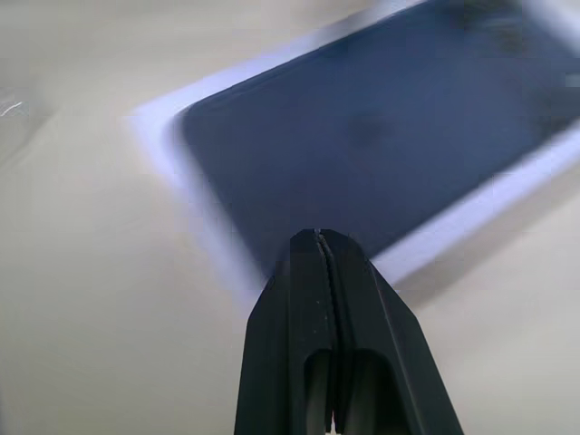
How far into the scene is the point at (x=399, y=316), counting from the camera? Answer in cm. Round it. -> 7 cm
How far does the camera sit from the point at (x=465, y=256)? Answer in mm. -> 117 mm
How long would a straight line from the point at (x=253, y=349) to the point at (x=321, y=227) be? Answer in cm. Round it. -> 5 cm
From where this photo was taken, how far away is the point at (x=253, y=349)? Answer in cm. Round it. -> 6 cm
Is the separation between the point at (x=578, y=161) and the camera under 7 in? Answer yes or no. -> yes
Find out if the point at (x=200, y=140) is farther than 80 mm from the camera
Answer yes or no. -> yes
